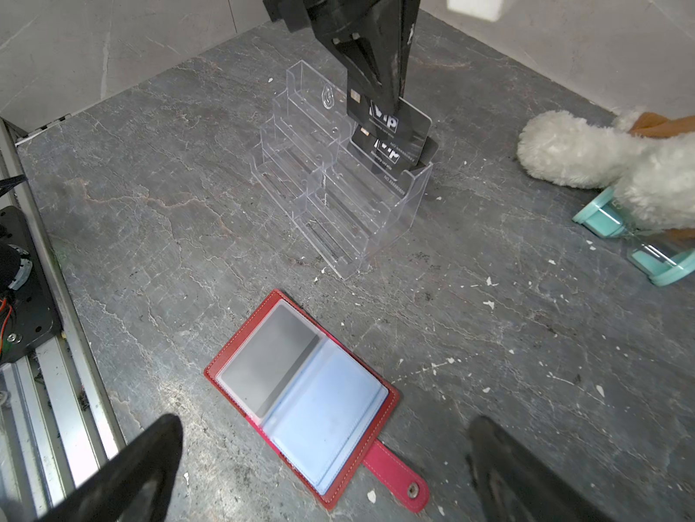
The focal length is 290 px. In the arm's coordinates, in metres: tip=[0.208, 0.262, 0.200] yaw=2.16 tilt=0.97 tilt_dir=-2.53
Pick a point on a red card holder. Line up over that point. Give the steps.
Red card holder: pixel (409, 488)
Spot straight below the gripper: (330, 431)
Offset right in the image ≈ 0.061 m
Offset up in the image ≈ -0.036 m
Image right, in the arm's axes = (cos(yaw), sin(yaw)) = (cos(2.16), sin(2.16)) = (-0.556, 0.831)
Image up, in the arm's axes = (-sin(yaw), cos(yaw)) = (-0.831, -0.556)
Move = offset right × image right + offset up × image up = 0.061 × (-0.556, 0.831) + (-0.036) × (-0.831, -0.556) = (-0.004, 0.071) m
Target = tip + move = (0.208, 0.262) + (-0.004, 0.071) = (0.204, 0.333) m
Distance to move = √((-0.004)² + 0.071²) = 0.071 m
Lined up to begin with (within 0.02 m)? 0.071 ≥ 0.02, so no
